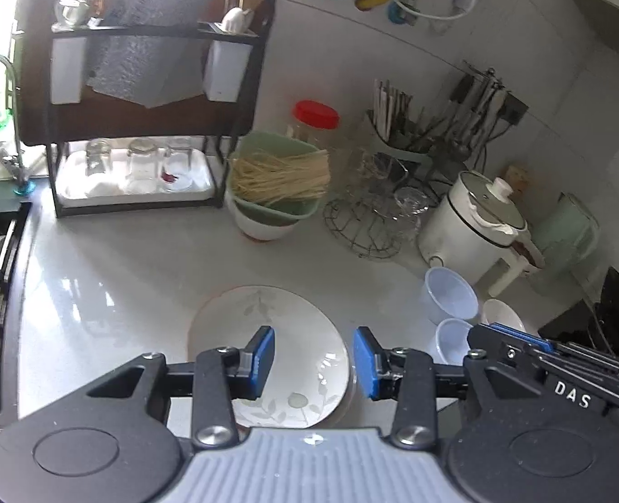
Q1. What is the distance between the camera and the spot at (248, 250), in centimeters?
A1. 52.8 centimeters

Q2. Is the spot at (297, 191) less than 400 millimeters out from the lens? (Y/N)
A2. N

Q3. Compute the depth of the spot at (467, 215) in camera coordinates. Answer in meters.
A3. 0.570 meters

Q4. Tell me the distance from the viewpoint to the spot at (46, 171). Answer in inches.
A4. 19.0 inches

